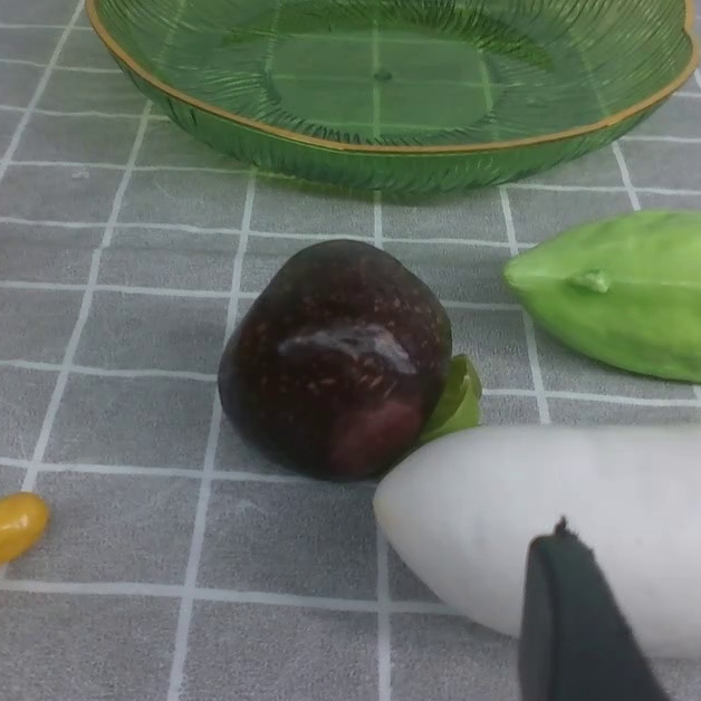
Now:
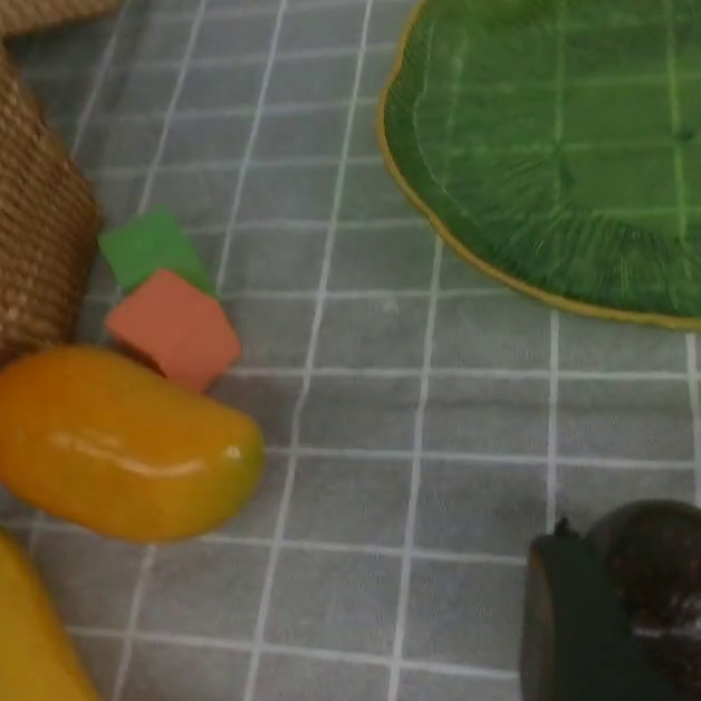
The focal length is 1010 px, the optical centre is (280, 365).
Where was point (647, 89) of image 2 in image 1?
[353, 45]
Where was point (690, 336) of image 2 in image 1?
[377, 209]
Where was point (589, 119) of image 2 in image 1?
[298, 59]
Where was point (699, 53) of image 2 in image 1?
[399, 26]
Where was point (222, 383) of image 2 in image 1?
out of view
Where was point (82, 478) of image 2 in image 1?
out of view
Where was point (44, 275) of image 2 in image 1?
out of view
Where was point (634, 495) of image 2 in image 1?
hidden
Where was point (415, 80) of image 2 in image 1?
out of view
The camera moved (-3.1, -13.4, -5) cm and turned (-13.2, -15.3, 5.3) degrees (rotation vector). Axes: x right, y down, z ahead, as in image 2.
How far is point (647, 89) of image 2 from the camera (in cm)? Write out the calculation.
Same point in image 1: (353, 45)
Lens distortion: small
Corrected for the turn = (353, 45) rotated by (13.2, 15.3, -5.3) degrees = (614, -286)
Shift in y = -286 − 89 = -375 px
Pixels from centre = -286 − 365 = -651 px
Depth = (focal length × move down − pixels from centre × move ahead) / shift = (1010 × (-13.4) − (-651) × (-5)) / (-375) = (-13534 − 3255) / (-375) = -16789 / (-375) = 44.8 cm
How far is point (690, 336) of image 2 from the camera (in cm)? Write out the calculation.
Same point in image 1: (377, 209)
Lens distortion: small
Corrected for the turn = (377, 209) rotated by (13.2, 15.3, -5.3) degrees = (652, -86)
Shift in y = -86 − 336 = -422 px
Pixels from centre = -86 − 365 = -451 px
Depth = (focal length × move down − pixels from centre × move ahead) / shift = (1010 × (-13.4) − (-451) × (-5)) / (-422) = (-13534 − 2255) / (-422) = -15789 / (-422) = 37.4 cm
